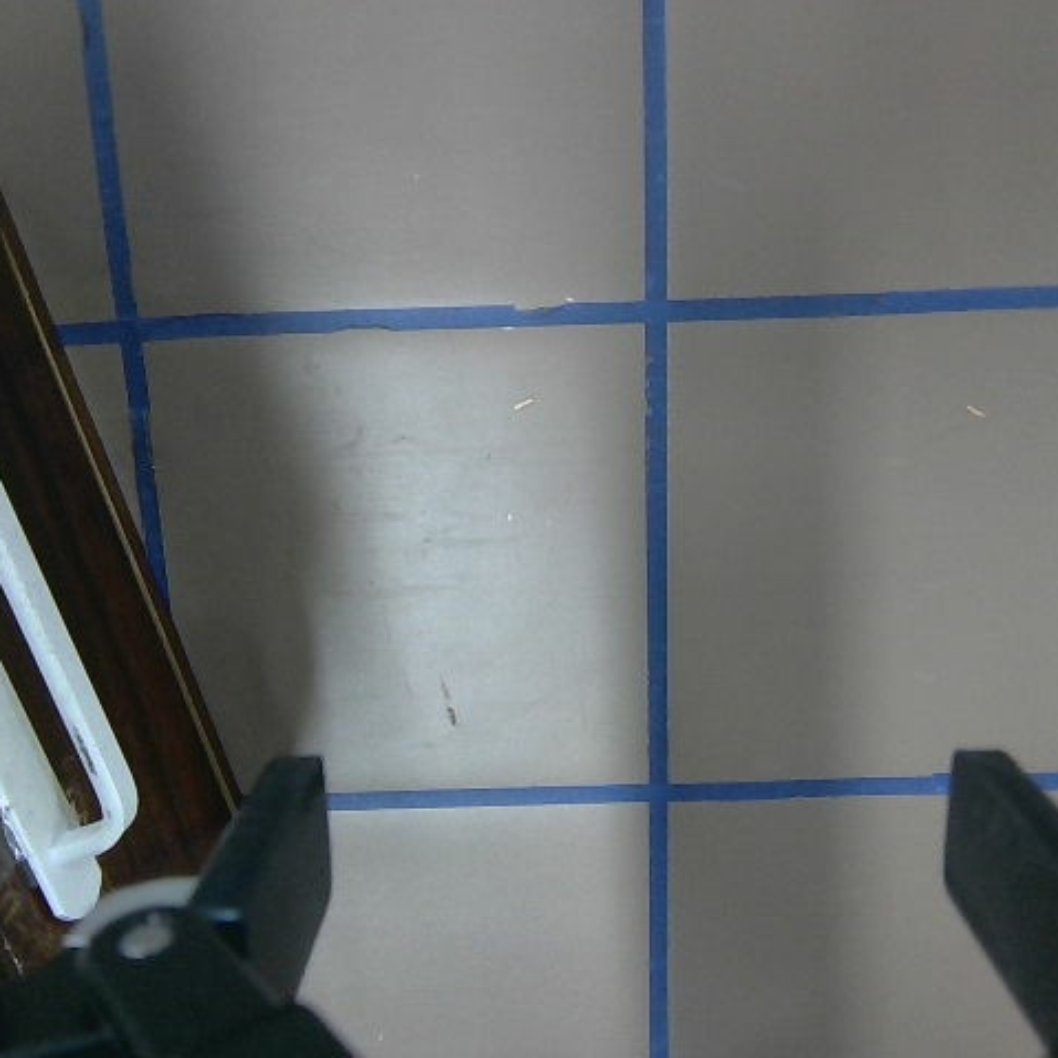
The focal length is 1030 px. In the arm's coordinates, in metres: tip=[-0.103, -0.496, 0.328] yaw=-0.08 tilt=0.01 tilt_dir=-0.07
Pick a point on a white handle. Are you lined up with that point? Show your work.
White handle: at (60, 849)
Spot straight below the gripper: (594, 465)
Gap right in the picture ~ -0.180 m
Gap up in the picture ~ -0.101 m
Picture right, in the arm's axes = (cos(yaw), sin(yaw)) = (cos(-0.08), sin(-0.08)) = (0.997, -0.080)
Picture up, in the arm's axes = (-sin(yaw), cos(yaw)) = (0.080, 0.997)
Move = gap right * picture right + gap up * picture up = -0.180 * (0.997, -0.080) + (-0.101) * (0.080, 0.997) = (-0.188, -0.086) m
New position = tip + move = (-0.103, -0.496) + (-0.188, -0.086) = (-0.291, -0.582) m
Length of the move = sqrt((-0.188)**2 + (-0.086)**2) = 0.207 m
Lined up (within 0.02 m)? 0.207 >= 0.02, so no
